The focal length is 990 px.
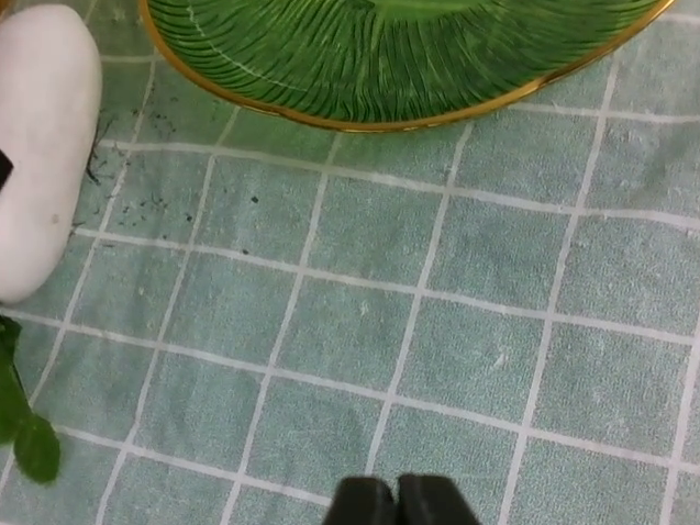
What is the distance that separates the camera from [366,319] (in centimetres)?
36.1

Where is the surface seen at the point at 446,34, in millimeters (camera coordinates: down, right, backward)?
(-89, 38, -394)

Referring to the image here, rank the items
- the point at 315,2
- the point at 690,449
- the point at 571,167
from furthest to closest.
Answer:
the point at 315,2 → the point at 571,167 → the point at 690,449

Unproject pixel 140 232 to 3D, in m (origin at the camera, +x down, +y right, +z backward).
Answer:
(-0.012, -0.085, -0.405)

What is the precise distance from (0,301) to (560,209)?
22.1cm

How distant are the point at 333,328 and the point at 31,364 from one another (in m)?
0.127

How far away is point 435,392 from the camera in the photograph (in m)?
0.343

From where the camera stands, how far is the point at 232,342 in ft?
1.223

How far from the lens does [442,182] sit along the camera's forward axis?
370mm

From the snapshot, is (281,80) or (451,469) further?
(281,80)

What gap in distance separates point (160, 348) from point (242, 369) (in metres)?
0.036

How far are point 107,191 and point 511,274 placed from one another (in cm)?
17.5

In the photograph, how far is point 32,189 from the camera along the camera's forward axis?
1.273ft

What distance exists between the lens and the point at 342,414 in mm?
349

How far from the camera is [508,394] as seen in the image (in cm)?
33.6

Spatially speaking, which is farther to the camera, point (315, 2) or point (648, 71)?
point (315, 2)

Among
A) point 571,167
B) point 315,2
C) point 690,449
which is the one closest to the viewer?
point 690,449

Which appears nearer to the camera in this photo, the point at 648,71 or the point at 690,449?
the point at 690,449

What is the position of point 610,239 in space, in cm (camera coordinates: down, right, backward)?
(-0.8, 9.0, -34.2)

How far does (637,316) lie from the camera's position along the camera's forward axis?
0.330m

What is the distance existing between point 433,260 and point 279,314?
61 millimetres

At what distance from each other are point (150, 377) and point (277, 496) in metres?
0.072

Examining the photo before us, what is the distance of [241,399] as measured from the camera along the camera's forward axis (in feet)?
1.192
